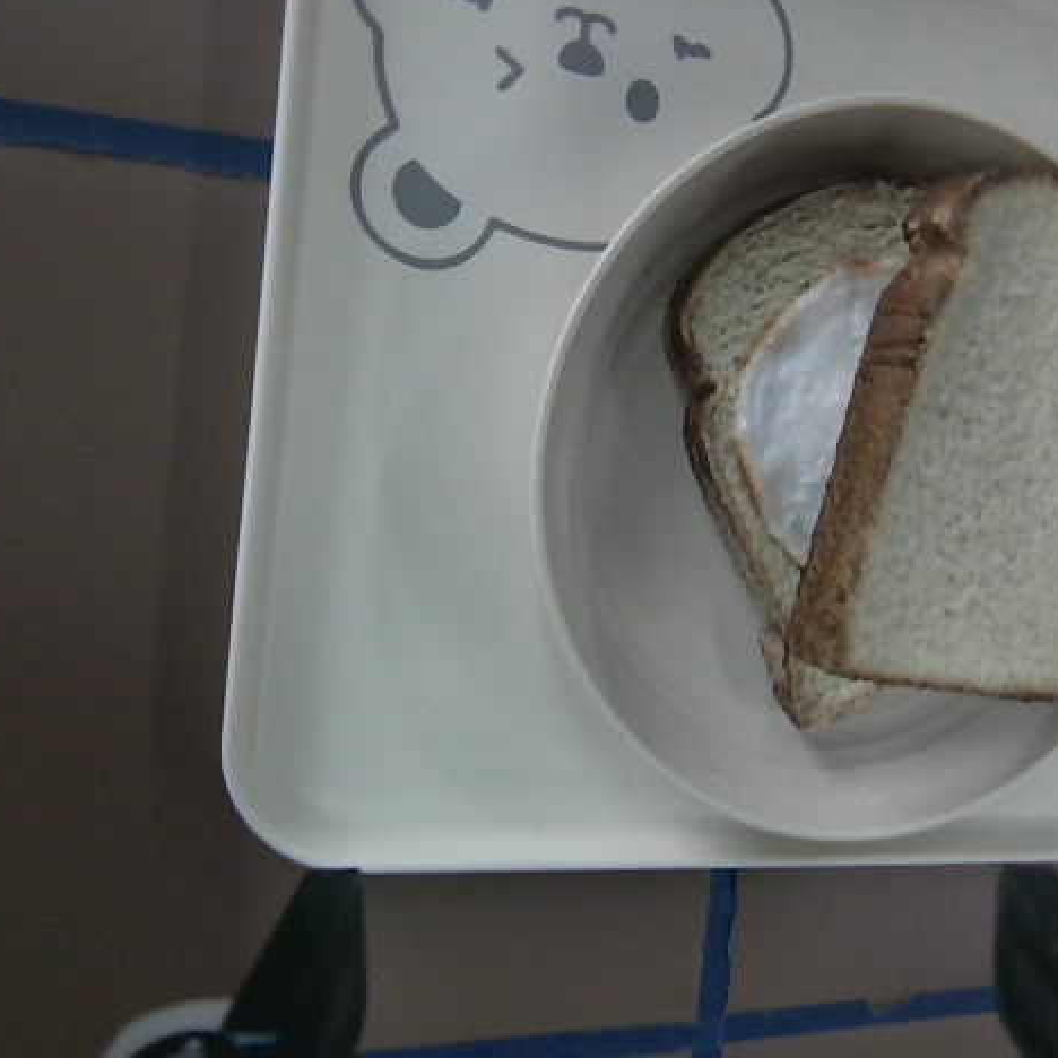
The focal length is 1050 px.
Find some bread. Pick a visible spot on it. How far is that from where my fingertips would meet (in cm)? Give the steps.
Where the fingertips would meet: at (670, 894), depth ~ 16.0 cm
Bread: at (1007, 403), depth ~ 24.2 cm
Ahead = object depth - fingertip depth = 24.2 - 16.0 = 8.2 cm
Right of the fingertips ~ 8.4 cm
Down from the fingertips ~ -8.4 cm
Straight-line distance = sqrt(ahead**2 + right**2 + down**2) = sqrt(8.2**2 + 8.4**2 + (-8.4)**2) = 14.4 cm
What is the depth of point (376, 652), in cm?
26.9
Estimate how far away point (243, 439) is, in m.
0.26
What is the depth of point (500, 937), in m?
0.30
